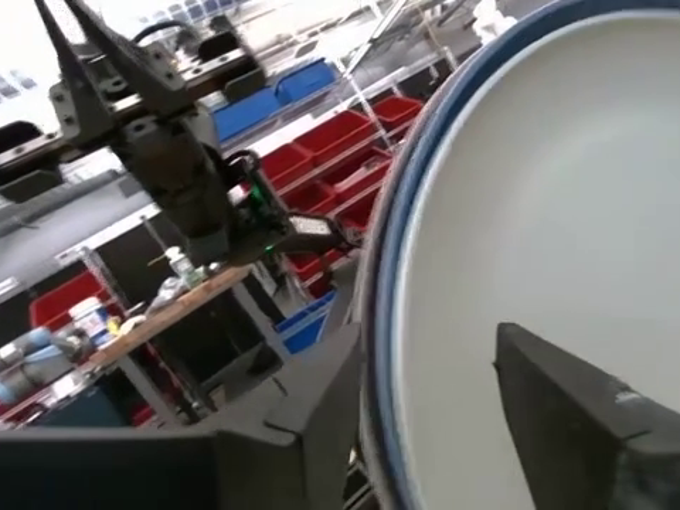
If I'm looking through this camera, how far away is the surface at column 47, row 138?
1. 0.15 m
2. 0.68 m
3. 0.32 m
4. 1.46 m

3

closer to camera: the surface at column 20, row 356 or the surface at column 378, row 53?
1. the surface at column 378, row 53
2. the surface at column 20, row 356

2

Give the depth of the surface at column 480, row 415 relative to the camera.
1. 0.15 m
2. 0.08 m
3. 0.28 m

1

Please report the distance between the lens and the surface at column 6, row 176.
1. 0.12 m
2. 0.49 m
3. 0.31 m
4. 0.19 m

3

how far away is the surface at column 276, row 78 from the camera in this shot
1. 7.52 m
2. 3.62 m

2

